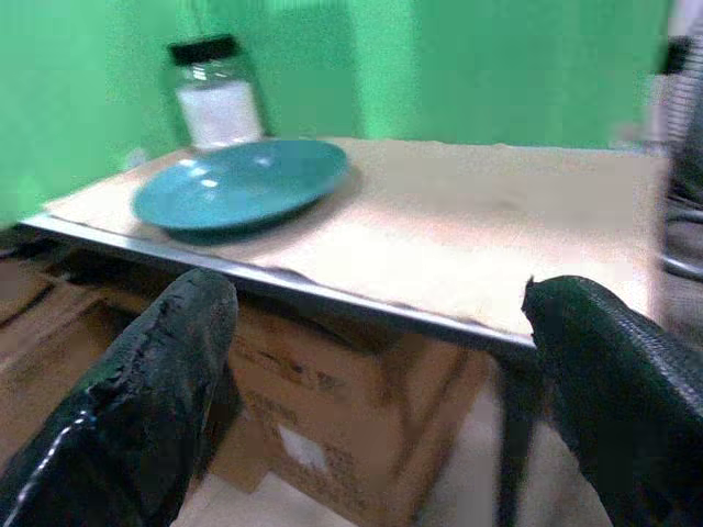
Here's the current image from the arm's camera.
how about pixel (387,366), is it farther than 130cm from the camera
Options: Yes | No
No

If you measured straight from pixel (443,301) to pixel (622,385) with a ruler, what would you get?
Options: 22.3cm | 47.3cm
22.3cm

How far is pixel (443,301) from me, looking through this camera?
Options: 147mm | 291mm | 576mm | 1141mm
291mm

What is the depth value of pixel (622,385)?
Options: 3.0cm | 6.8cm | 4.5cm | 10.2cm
6.8cm

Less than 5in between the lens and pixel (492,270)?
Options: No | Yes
No

